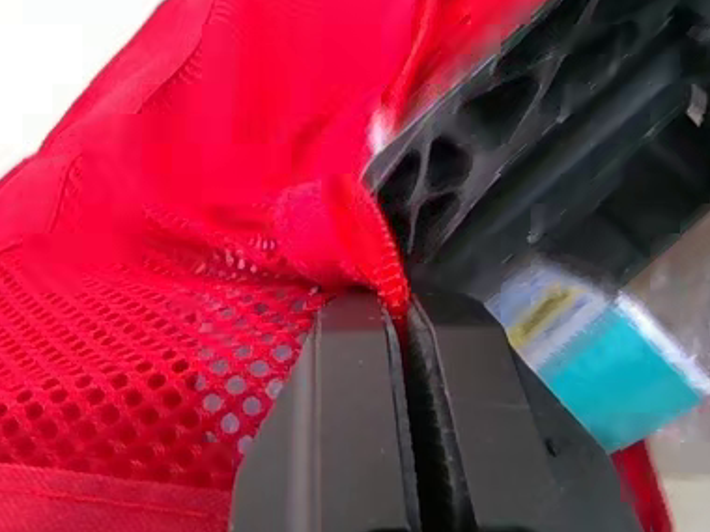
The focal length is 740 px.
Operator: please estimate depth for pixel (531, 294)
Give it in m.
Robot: Its depth is about 0.122 m.
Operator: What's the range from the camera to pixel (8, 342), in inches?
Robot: 4.8 in or so.
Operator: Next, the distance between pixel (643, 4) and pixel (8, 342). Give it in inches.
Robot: ~4.5 in
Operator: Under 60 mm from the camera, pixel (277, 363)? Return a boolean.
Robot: false
